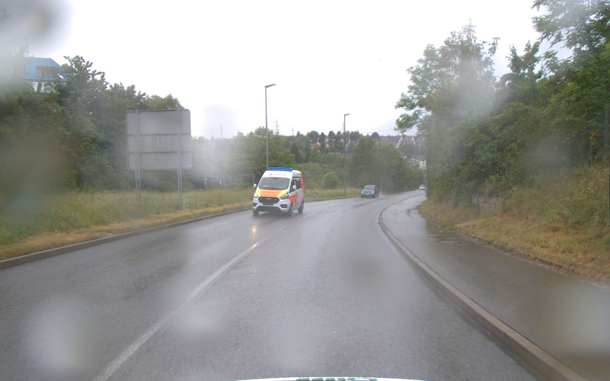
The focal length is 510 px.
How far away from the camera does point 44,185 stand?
30.8 metres

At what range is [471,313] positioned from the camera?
6.44m

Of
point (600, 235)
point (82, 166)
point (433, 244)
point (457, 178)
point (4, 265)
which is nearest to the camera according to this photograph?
point (4, 265)

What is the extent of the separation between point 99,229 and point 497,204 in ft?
39.0

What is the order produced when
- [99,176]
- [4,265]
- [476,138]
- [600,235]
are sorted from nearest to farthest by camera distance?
[4,265]
[600,235]
[476,138]
[99,176]

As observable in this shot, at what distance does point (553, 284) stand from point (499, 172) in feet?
32.7

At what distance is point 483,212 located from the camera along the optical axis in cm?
1710

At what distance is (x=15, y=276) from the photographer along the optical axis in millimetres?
8257

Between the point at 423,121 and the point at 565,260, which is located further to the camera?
the point at 423,121

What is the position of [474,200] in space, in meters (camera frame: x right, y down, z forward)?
(6.56, 0.49, 20.52)

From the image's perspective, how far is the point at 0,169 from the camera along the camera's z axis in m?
28.4

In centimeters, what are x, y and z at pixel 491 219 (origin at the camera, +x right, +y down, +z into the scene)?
(553, 92, 1565)

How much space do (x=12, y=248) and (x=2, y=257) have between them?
109cm

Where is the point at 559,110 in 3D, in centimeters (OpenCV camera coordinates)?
(731, -214, 1507)

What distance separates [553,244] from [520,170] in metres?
5.85

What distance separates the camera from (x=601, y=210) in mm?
10080

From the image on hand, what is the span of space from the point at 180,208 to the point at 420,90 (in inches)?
905

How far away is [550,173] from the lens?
15171 mm

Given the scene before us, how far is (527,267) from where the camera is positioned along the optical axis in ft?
30.9

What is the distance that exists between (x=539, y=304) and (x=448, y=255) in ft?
15.5

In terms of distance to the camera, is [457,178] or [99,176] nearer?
[457,178]

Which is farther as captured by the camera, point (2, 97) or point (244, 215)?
point (2, 97)

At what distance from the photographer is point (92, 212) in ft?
51.0
